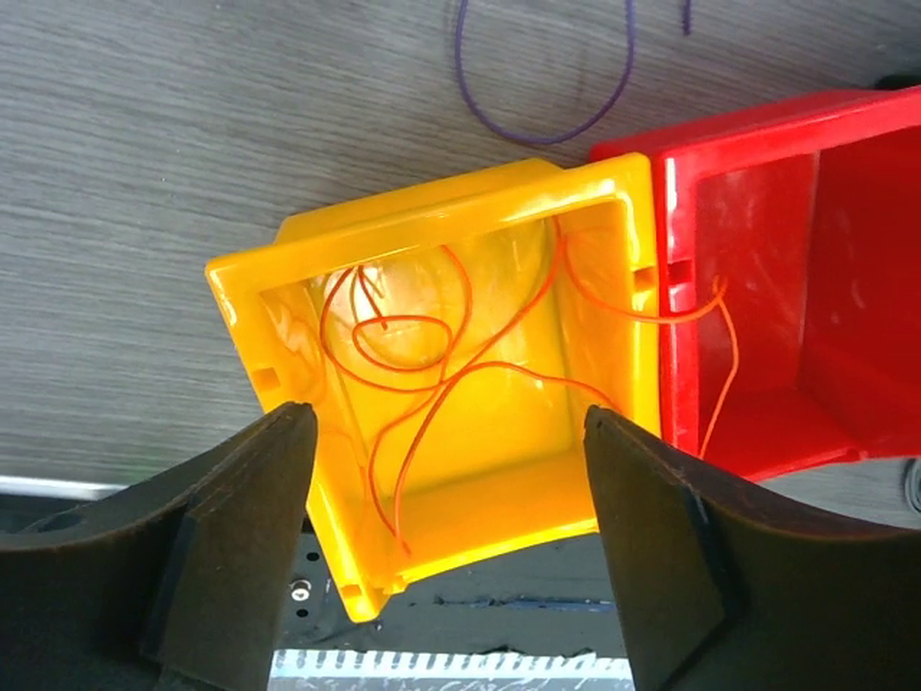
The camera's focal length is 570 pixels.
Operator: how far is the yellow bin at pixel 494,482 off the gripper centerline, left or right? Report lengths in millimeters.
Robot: right: 19 millimeters
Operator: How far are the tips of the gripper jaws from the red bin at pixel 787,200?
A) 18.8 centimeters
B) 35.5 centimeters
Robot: A)
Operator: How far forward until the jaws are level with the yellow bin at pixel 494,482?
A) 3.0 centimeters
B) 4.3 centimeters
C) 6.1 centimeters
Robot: B)
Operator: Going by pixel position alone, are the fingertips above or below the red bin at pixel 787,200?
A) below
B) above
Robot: A)
